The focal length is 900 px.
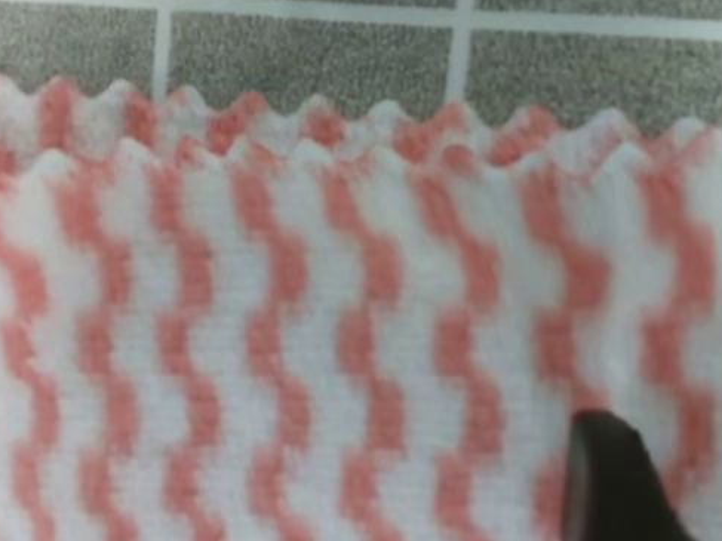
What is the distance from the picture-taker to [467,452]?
133mm

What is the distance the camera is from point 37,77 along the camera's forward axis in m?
0.15

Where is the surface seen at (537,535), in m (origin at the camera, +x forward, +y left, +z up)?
(0.132, -0.026, -0.039)

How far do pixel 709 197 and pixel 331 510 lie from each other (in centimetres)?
7.2

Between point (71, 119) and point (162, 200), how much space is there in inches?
0.84

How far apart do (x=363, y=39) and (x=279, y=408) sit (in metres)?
0.06

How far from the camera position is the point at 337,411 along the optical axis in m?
0.14

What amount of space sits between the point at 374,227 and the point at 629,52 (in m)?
0.04

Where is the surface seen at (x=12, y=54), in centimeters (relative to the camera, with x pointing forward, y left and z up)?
(15.1, 5.7, 3.6)

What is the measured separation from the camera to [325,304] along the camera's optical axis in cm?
13.7

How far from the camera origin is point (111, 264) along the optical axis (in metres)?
0.14

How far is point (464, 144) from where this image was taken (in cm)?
12.9

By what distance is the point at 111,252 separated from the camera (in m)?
0.14

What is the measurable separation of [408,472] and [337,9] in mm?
70

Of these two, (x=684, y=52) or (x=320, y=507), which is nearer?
(x=684, y=52)

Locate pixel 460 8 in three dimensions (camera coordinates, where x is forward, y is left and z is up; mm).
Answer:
(128, -14, 37)

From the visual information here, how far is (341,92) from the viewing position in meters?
0.14

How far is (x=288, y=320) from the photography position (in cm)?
13.9

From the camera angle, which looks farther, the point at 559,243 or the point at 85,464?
the point at 85,464

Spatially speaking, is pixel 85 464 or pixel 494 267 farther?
pixel 85 464
